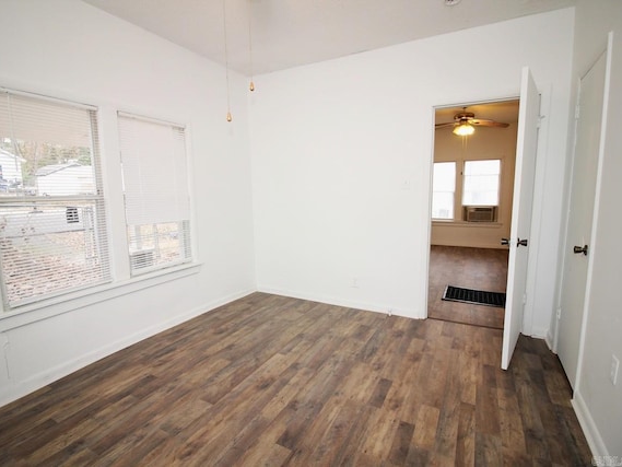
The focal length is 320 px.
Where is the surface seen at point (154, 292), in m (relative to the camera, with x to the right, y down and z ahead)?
(-1.56, 0.59, 3.08)

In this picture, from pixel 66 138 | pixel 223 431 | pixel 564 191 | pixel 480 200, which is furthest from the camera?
pixel 480 200

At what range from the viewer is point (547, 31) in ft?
9.16

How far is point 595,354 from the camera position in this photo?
72.9 inches

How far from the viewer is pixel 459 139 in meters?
7.44

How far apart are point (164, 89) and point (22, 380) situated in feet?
8.84

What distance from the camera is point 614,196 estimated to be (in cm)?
170

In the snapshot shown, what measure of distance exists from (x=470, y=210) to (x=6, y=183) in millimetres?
7929

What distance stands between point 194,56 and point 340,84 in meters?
1.63

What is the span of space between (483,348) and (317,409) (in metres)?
1.69

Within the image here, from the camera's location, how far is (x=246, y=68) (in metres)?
3.85

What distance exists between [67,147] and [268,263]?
2.66 metres

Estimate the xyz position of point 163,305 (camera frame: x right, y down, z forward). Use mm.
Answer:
(-1523, 741, 3179)

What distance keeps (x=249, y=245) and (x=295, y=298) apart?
964mm

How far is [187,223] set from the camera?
11.3 ft

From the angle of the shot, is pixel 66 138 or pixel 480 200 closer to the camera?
pixel 66 138

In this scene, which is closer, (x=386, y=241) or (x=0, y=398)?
(x=0, y=398)

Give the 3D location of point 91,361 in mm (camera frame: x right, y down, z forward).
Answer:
(-1843, 1070, 2559)

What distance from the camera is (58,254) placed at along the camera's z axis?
2.32 m

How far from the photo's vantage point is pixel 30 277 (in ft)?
7.16

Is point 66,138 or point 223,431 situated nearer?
point 223,431

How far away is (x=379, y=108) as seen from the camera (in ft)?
11.4

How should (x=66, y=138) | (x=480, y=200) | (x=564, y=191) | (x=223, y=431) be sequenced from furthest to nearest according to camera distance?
(x=480, y=200), (x=564, y=191), (x=66, y=138), (x=223, y=431)
